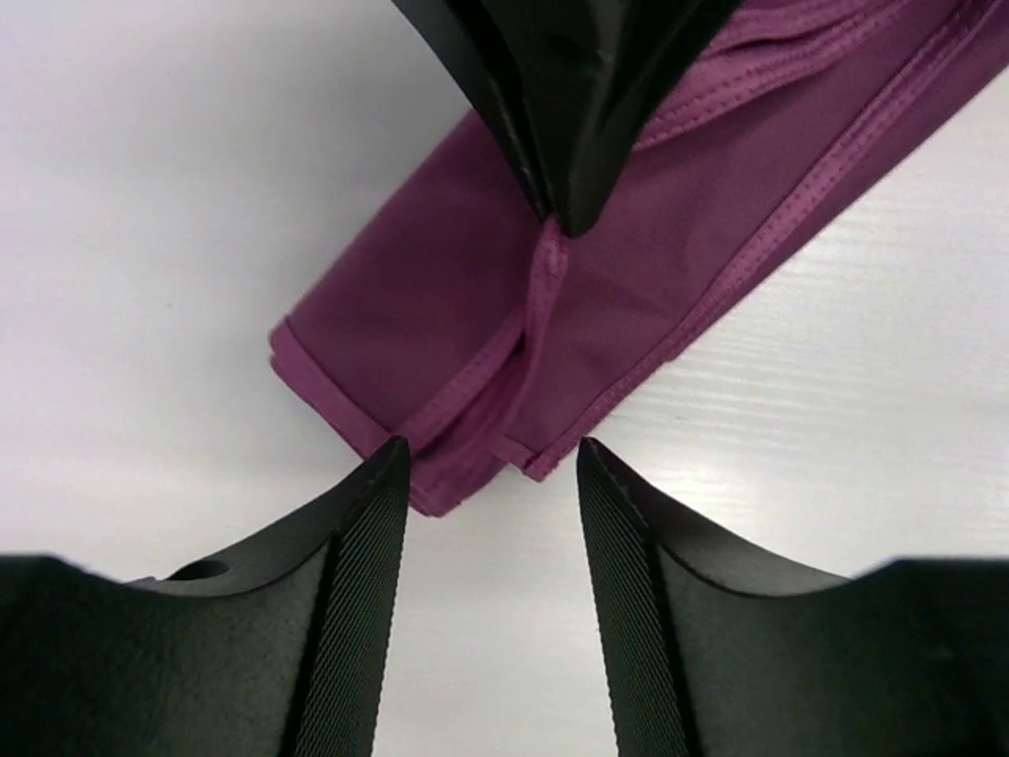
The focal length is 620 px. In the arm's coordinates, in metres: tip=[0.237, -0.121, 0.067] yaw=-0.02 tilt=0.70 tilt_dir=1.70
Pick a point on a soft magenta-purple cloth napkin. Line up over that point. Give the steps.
Soft magenta-purple cloth napkin: pixel (478, 335)
Spot straight below the gripper: (508, 422)
Offset right in the picture ~ -0.009 m
Offset up in the picture ~ 0.026 m
Picture right, in the arm's axes = (cos(yaw), sin(yaw)) = (cos(-0.02), sin(-0.02)) = (1.000, -0.020)
Picture up, in the arm's axes = (-sin(yaw), cos(yaw)) = (0.020, 1.000)
Move = offset right * picture right + offset up * picture up = -0.009 * (1.000, -0.020) + 0.026 * (0.020, 1.000) = (-0.008, 0.026) m
New position = tip + move = (0.237, -0.121) + (-0.008, 0.026) = (0.229, -0.095) m
Length of the move = sqrt((-0.008)**2 + 0.026**2) = 0.027 m
Lined up already (within 0.02 m)? 0.027 >= 0.02, so no
